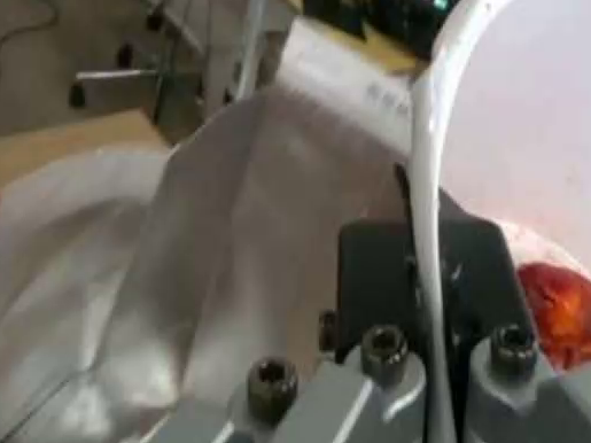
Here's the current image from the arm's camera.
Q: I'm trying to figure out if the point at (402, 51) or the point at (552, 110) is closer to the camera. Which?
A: The point at (552, 110)
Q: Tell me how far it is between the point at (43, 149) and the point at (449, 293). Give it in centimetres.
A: Roughly 74.0 cm
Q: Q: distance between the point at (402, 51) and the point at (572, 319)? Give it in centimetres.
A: Roughly 130.0 cm
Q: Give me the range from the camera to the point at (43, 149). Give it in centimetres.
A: Roughly 75.5 cm
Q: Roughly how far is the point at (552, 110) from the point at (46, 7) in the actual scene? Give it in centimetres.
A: Roughly 279.3 cm
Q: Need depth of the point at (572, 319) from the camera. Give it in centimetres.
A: Roughly 18.1 cm
